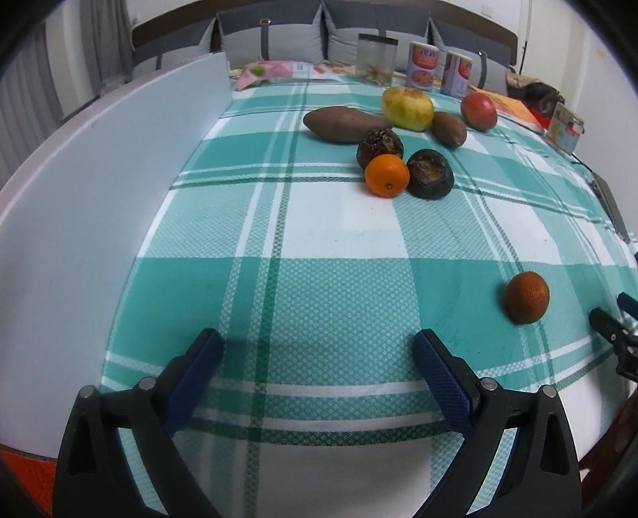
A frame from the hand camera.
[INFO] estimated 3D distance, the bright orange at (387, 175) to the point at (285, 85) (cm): 40
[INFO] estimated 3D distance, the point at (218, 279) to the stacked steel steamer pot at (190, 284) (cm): No stacked steel steamer pot in view
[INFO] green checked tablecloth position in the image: (339, 239)
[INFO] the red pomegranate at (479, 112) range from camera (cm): 26
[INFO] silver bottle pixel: Not in frame
